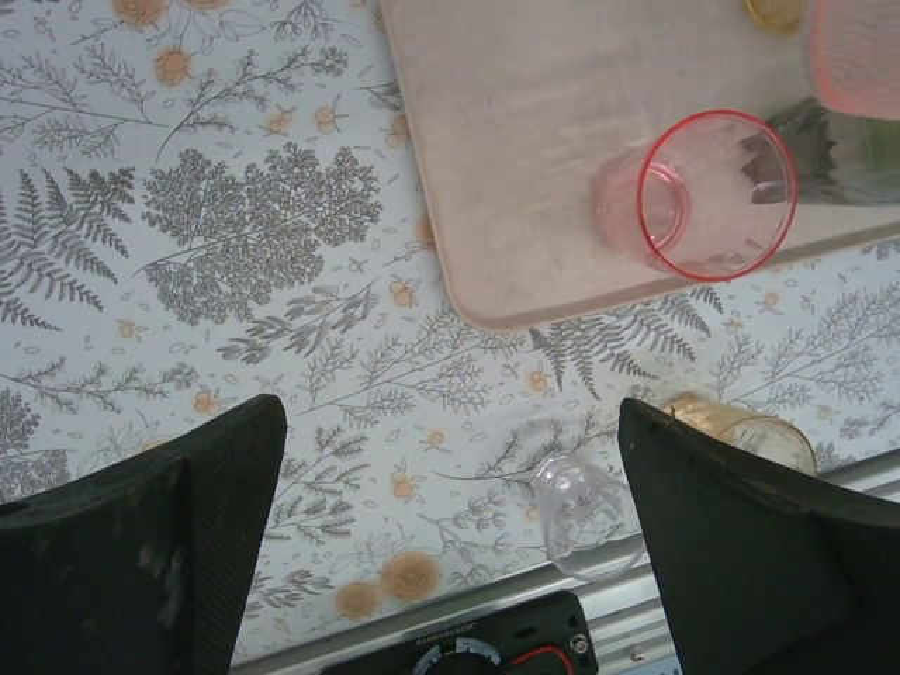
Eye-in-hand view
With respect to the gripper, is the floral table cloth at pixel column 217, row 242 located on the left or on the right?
left
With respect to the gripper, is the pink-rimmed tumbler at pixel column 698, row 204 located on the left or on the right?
right
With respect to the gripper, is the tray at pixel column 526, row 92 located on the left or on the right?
right
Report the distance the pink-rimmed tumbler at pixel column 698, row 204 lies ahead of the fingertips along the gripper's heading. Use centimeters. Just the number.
21.3
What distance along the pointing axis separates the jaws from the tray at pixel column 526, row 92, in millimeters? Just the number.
257
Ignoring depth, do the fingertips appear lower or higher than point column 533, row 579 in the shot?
higher
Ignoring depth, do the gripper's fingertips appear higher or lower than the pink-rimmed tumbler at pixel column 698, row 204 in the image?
lower
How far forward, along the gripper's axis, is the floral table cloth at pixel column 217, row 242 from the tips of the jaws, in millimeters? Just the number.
183
